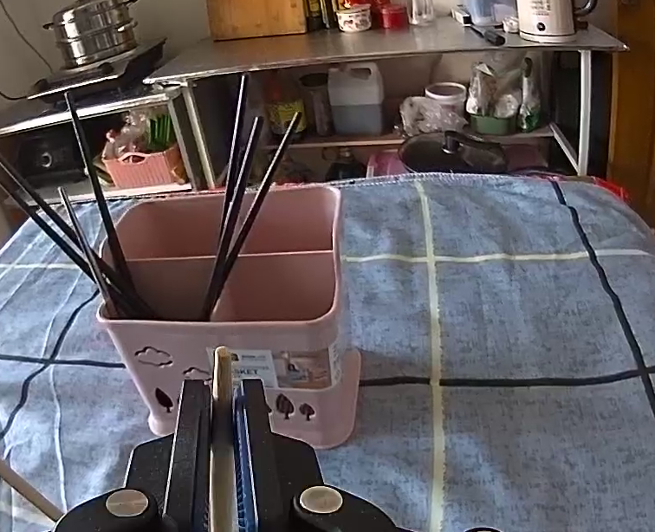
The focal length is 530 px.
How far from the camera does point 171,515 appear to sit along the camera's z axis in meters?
0.076

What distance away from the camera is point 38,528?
287 millimetres

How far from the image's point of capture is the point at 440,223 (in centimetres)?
53.9

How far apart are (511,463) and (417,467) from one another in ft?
0.199

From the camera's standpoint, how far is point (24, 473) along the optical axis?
0.323 meters

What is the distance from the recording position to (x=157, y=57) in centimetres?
151.7

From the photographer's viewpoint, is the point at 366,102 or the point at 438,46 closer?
the point at 438,46

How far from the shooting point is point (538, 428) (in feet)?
1.059

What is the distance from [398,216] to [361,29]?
3.426 ft

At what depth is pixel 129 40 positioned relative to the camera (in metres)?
1.388

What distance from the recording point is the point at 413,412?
1.148 feet

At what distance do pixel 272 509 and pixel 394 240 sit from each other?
0.459 meters

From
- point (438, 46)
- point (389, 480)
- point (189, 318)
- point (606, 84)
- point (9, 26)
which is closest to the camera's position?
point (389, 480)

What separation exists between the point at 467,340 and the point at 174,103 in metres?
1.101

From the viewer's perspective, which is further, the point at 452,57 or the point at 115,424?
the point at 452,57

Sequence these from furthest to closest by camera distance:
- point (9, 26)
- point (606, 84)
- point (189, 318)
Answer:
point (9, 26) → point (606, 84) → point (189, 318)

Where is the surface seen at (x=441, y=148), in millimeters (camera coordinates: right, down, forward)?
(313, -309, 1388)

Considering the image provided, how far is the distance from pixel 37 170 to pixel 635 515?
174.8cm

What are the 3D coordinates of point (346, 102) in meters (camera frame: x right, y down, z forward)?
(0.067, -0.484, 1.549)

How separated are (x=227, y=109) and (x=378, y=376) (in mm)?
1353

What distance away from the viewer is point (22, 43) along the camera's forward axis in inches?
59.69

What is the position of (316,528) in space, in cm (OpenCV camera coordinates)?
(0.0, 4.0, 7.5)

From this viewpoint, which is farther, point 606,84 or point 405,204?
point 606,84
